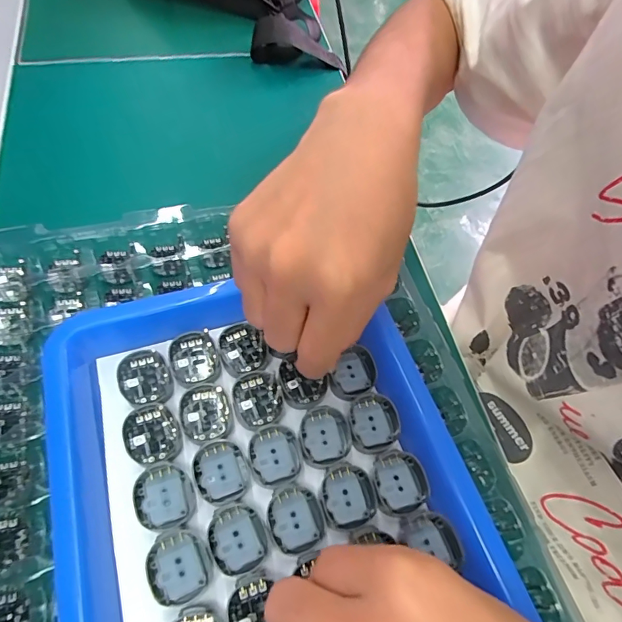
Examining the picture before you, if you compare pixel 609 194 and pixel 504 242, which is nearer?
pixel 609 194

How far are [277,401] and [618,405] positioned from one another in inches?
7.35

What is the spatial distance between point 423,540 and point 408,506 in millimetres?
15

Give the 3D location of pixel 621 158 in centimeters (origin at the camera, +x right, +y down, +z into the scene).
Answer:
(16.2, -7.9, 23.4)

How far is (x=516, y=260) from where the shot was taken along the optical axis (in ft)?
1.01

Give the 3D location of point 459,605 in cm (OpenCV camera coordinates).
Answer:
(4.0, 8.0, 12.0)

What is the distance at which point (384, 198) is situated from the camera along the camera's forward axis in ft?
0.60

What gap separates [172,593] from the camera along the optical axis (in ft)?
0.61

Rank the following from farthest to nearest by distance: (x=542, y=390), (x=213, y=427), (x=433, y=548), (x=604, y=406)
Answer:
1. (x=542, y=390)
2. (x=604, y=406)
3. (x=213, y=427)
4. (x=433, y=548)

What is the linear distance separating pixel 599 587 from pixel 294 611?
25.6cm

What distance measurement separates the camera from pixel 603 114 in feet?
0.76

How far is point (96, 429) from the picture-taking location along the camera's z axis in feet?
0.79

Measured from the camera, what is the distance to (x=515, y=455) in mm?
316

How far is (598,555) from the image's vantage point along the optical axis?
0.29 metres

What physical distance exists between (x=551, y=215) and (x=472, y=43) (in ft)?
0.41

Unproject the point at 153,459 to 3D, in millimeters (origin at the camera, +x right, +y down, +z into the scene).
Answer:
(-75, 71, 212)

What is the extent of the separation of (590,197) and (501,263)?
0.07 meters

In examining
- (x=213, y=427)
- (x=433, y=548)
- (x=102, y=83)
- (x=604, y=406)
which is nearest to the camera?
(x=433, y=548)

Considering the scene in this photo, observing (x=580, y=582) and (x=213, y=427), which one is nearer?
(x=213, y=427)

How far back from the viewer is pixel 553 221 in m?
0.28

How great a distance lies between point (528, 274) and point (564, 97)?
0.11m

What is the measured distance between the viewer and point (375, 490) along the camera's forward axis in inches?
8.50
